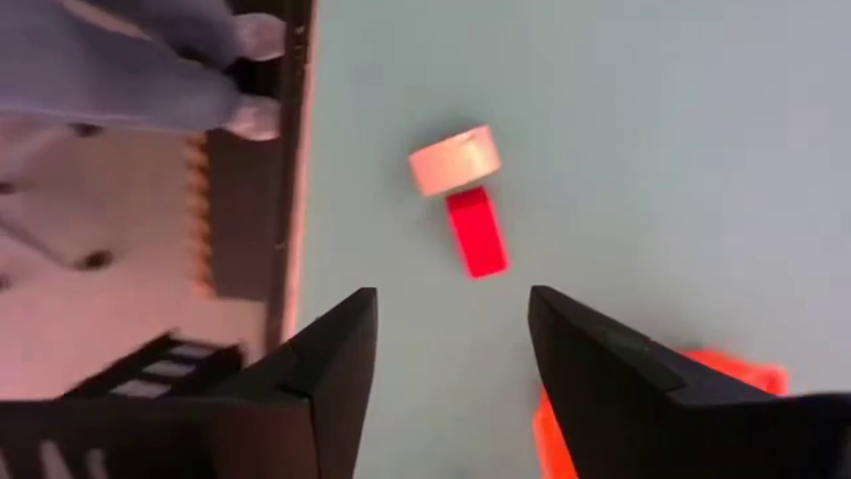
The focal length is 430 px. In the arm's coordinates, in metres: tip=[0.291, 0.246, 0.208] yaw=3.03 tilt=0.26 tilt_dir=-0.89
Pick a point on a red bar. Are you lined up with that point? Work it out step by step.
Red bar: pixel (475, 230)
Where the gripper would land: (491, 215)
Gap right in the image ≈ -0.012 m
Gap up in the image ≈ -0.011 m
Image right, in the arm's axes = (cos(yaw), sin(yaw)) = (cos(3.03), sin(3.03)) = (-0.994, 0.111)
Image up, in the arm's axes = (-sin(yaw), cos(yaw)) = (-0.111, -0.994)
Move = gap right × image right + gap up × image up = -0.012 × (-0.994, 0.111) + (-0.011) × (-0.111, -0.994) = (0.013, 0.010) m
Goal = tip + move = (0.291, 0.246) + (0.013, 0.010) = (0.304, 0.256) m
Distance to move = √(0.013² + 0.010²) = 0.016 m
Lined up (within 0.02 m)? 0.016 < 0.02, so yes
